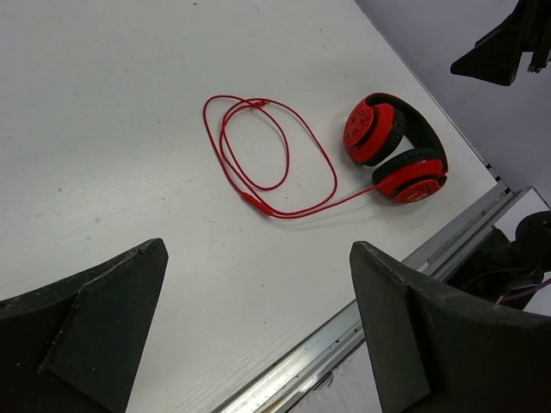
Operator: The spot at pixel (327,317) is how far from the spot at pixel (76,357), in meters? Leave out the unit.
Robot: 0.321
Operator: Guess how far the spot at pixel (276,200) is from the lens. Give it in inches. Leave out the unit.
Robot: 16.3
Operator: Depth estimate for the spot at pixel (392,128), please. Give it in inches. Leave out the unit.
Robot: 17.0
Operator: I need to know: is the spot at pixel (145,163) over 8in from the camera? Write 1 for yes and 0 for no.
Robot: 1
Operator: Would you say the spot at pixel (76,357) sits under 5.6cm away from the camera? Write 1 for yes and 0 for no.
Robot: 0
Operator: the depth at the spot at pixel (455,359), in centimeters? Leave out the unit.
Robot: 6.5
